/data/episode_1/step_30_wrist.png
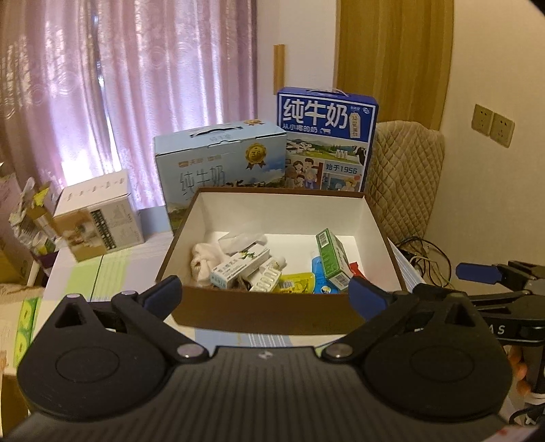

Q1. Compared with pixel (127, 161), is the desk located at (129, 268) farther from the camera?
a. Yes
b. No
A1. b. No

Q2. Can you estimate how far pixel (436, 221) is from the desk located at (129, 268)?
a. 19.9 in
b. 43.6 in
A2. b. 43.6 in

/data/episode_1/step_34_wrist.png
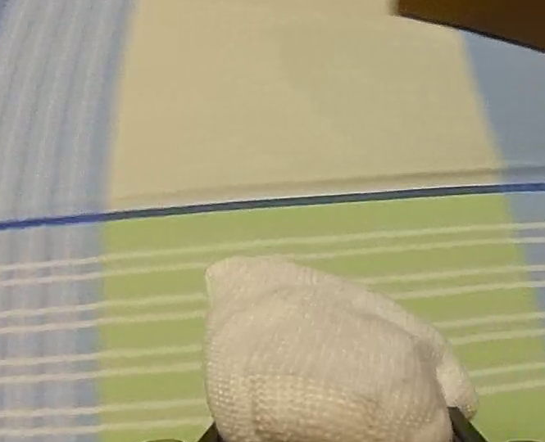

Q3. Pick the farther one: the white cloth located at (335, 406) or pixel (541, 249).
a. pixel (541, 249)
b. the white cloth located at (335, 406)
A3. a. pixel (541, 249)

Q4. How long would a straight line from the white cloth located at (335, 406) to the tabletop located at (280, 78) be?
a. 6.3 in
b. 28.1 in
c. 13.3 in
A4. a. 6.3 in

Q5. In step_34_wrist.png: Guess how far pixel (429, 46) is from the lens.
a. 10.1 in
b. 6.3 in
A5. a. 10.1 in

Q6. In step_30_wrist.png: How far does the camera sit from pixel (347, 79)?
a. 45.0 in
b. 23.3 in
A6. b. 23.3 in

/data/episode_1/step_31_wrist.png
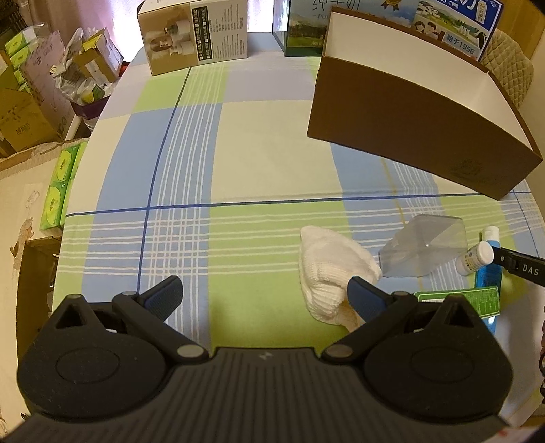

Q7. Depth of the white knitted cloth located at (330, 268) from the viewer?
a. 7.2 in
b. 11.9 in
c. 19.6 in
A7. a. 7.2 in

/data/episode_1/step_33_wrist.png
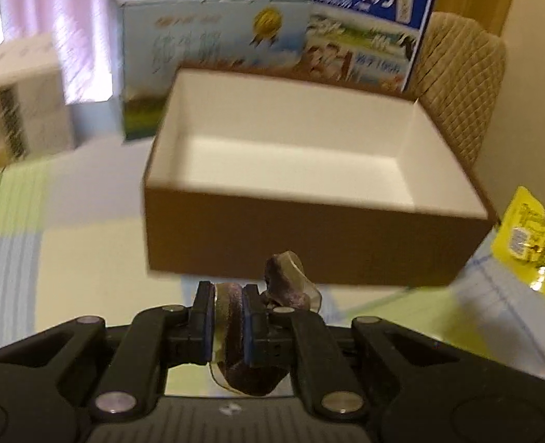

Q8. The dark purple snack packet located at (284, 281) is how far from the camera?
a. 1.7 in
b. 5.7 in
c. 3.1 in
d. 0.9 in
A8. b. 5.7 in

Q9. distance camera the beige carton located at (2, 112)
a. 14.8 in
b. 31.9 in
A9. a. 14.8 in

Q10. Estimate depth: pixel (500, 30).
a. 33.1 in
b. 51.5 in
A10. a. 33.1 in

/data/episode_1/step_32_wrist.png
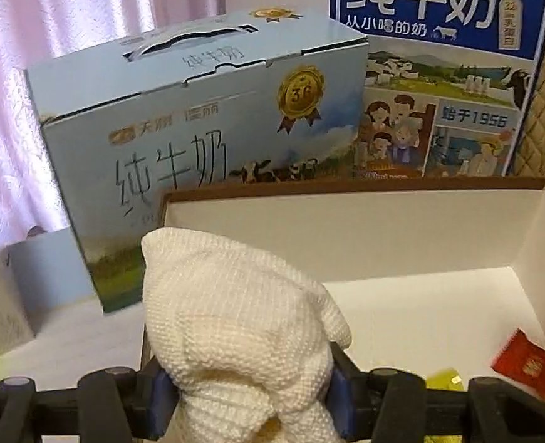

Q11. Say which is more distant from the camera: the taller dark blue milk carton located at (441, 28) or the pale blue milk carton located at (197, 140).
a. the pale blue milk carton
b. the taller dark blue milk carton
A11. b. the taller dark blue milk carton

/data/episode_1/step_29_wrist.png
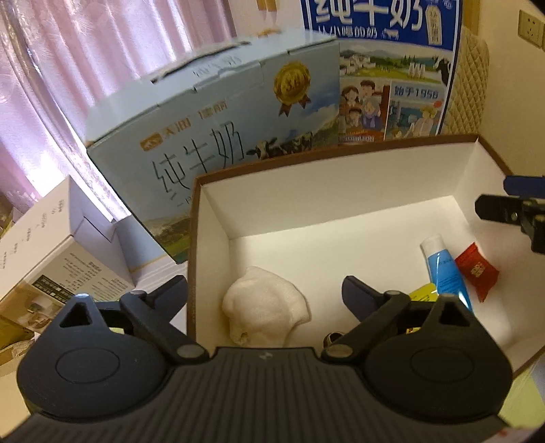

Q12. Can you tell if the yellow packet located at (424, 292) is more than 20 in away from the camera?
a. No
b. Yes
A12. a. No

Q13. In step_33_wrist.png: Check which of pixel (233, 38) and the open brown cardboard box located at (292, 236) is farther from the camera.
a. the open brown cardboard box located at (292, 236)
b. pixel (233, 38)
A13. b. pixel (233, 38)

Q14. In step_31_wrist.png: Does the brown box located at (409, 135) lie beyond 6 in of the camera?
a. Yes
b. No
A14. a. Yes

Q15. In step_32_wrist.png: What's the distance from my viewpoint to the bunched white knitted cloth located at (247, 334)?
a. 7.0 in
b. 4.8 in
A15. b. 4.8 in

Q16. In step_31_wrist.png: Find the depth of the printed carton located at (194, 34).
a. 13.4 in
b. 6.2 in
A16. a. 13.4 in

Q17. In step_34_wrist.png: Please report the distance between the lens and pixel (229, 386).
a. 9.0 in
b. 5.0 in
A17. b. 5.0 in

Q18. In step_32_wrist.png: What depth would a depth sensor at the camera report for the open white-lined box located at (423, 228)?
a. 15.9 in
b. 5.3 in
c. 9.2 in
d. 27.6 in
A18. a. 15.9 in

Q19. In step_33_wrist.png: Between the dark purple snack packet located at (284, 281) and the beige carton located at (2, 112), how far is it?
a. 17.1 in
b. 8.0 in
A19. a. 17.1 in

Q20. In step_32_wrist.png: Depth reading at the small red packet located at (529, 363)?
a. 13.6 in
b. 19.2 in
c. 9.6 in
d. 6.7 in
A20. a. 13.6 in

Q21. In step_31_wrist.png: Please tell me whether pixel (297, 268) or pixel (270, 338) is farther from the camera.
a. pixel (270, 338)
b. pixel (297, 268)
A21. b. pixel (297, 268)

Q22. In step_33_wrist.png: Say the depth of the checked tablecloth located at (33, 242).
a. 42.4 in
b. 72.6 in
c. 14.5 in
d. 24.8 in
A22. c. 14.5 in

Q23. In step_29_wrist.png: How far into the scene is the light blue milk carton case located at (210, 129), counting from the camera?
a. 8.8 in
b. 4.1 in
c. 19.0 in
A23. a. 8.8 in

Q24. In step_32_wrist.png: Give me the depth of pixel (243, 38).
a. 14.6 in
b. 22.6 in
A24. a. 14.6 in

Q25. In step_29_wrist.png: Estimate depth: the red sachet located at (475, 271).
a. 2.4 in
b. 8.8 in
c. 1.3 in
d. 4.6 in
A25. b. 8.8 in

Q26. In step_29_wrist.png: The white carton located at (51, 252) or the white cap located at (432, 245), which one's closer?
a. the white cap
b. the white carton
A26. b. the white carton

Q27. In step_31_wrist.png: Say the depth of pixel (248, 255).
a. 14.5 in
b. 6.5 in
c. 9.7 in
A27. c. 9.7 in

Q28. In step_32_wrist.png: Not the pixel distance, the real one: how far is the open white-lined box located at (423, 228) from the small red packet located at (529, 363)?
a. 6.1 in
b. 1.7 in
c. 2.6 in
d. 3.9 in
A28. a. 6.1 in

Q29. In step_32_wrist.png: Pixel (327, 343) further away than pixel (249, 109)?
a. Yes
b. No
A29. b. No

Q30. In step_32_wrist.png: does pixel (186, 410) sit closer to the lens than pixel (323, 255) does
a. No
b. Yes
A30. b. Yes

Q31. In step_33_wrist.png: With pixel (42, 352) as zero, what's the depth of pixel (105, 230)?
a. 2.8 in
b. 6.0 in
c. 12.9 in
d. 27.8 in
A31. c. 12.9 in

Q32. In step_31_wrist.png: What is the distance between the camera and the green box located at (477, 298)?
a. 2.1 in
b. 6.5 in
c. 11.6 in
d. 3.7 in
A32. b. 6.5 in

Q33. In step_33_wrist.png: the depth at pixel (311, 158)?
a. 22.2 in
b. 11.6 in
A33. a. 22.2 in

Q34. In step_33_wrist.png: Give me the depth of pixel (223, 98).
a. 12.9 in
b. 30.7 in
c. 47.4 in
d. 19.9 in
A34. d. 19.9 in

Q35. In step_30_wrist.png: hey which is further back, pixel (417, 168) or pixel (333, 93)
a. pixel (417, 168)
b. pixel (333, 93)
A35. a. pixel (417, 168)

